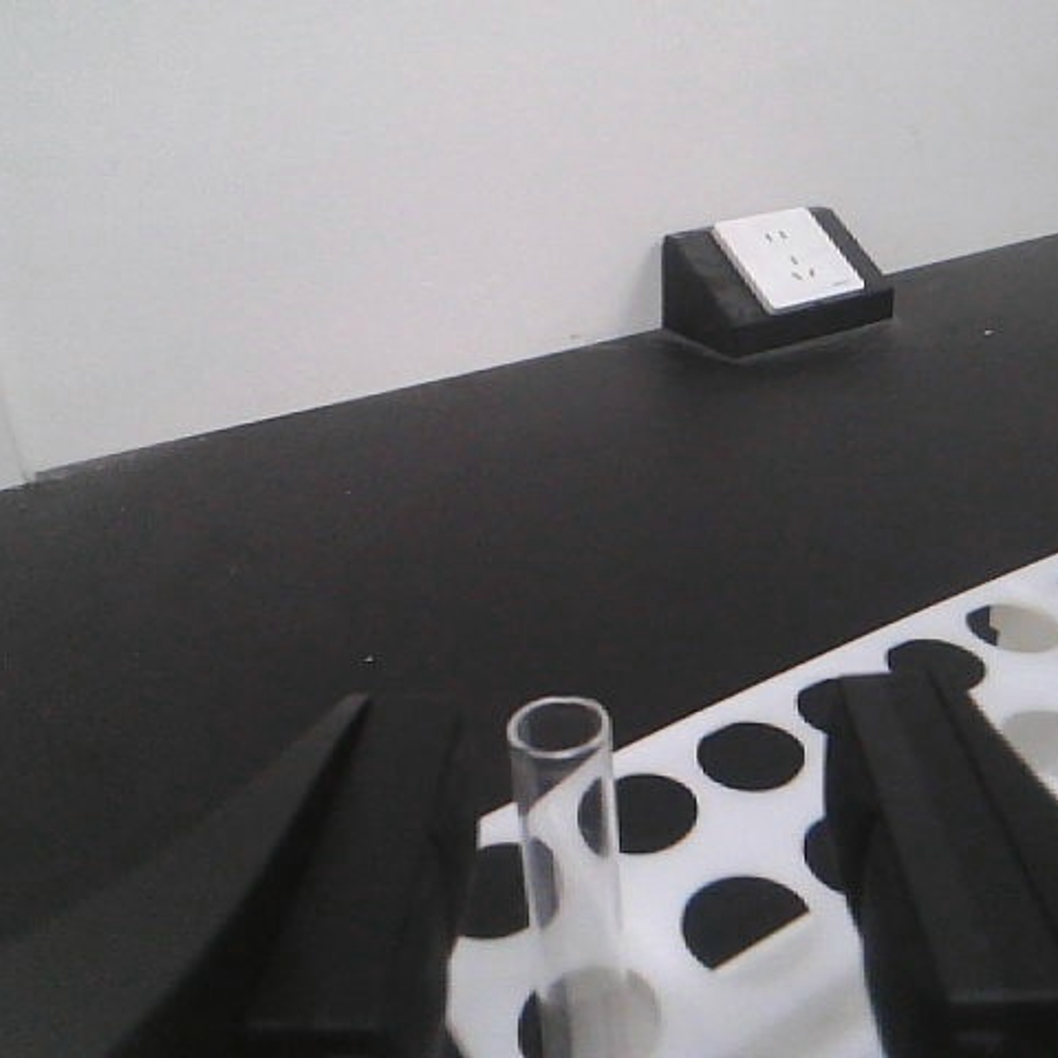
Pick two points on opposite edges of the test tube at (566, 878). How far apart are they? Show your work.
Actual size ~ 1.5 cm
Edge pixels: (524, 882), (619, 874)
Size in pixels = sqrt((619 - 524)**2 + (882 - 874)**2) = 95 px
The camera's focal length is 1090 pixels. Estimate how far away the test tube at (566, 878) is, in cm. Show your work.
Depth = focal length * actual size / size in pixels = 1090 * 1.5 / 95 = 17.2 cm
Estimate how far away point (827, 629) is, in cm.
44.4
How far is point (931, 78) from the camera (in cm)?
84.9
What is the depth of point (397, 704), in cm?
11.3
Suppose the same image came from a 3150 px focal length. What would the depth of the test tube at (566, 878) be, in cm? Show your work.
Depth = focal length * actual size / size in pixels = 3150 * 1.5 / 95 = 49.7 cm
